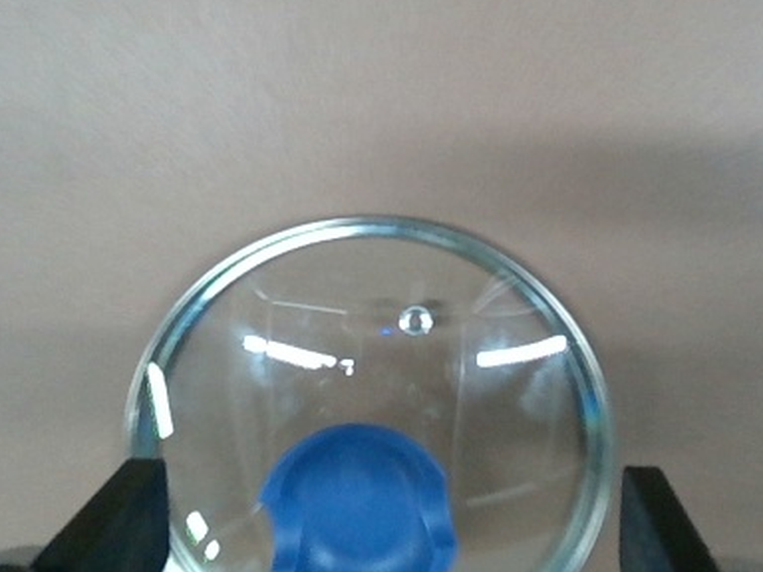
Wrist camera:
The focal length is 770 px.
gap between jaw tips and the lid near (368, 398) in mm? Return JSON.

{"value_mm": 112}

